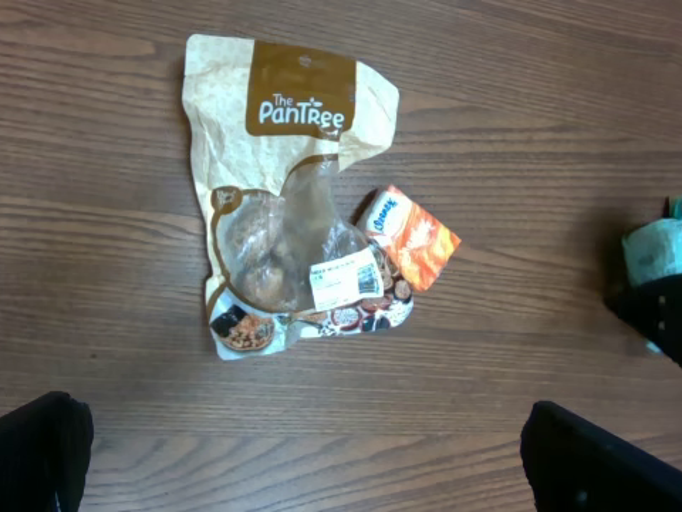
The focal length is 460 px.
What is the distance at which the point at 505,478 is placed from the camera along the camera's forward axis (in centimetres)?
41.5

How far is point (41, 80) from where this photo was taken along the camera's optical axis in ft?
0.967

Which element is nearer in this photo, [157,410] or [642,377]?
[157,410]

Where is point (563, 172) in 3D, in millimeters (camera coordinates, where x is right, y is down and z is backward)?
(203, -76, -441)

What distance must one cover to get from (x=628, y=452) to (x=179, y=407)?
1.008 feet

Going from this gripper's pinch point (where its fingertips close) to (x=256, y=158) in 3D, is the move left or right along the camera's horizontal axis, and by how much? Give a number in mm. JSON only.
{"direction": "left", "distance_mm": 46}

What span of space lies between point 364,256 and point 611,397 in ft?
1.013

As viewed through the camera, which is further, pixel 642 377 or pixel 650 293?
pixel 642 377

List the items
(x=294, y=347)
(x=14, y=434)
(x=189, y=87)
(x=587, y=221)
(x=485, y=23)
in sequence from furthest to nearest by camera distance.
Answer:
(x=587, y=221), (x=485, y=23), (x=294, y=347), (x=189, y=87), (x=14, y=434)

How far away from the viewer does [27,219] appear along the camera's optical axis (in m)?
0.291

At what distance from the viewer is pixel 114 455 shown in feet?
1.014

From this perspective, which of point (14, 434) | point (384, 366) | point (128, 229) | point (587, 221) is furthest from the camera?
point (587, 221)

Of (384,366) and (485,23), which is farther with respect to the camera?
(485,23)

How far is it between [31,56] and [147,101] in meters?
0.079

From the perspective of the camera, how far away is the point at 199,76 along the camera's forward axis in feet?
0.941

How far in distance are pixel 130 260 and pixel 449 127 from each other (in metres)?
0.279

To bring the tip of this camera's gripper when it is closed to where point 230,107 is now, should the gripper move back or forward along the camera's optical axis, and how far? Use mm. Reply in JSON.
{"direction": "forward", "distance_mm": 190}

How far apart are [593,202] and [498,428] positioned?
0.227m

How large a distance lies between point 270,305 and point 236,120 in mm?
124

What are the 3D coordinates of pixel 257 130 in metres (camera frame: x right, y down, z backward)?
(-0.052, -0.079, -0.286)

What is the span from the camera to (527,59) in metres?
0.429

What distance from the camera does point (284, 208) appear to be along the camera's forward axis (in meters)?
0.313

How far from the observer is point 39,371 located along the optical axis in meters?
0.293

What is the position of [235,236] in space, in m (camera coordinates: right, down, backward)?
(-0.073, -0.013, -0.314)

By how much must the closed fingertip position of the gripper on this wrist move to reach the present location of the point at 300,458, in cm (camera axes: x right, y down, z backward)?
(-2.3, 12.3, -25.9)

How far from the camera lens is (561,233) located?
0.439 metres

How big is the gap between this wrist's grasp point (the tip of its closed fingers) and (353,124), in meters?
0.231
